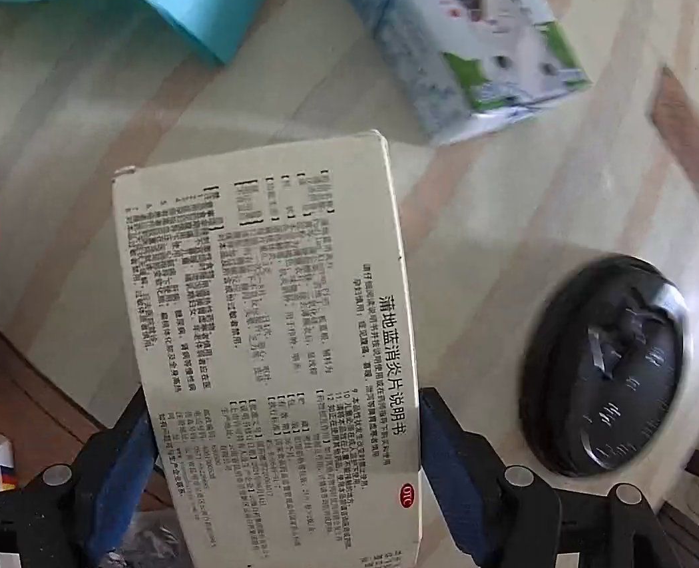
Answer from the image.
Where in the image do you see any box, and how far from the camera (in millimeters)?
(283, 352), 88 millimetres
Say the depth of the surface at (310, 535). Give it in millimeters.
92 millimetres
